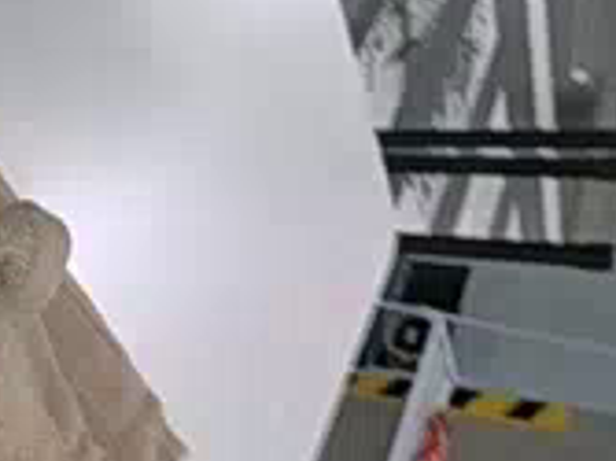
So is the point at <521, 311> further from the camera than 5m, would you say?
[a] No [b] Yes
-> [a] No
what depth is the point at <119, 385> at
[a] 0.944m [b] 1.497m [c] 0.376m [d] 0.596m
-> [c] 0.376m
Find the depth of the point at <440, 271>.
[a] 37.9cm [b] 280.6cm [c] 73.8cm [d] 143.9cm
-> [b] 280.6cm
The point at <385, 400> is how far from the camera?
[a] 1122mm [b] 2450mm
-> [b] 2450mm
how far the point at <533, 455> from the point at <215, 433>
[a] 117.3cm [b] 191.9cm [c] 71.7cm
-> [b] 191.9cm
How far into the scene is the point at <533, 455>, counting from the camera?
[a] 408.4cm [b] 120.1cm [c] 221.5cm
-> [c] 221.5cm
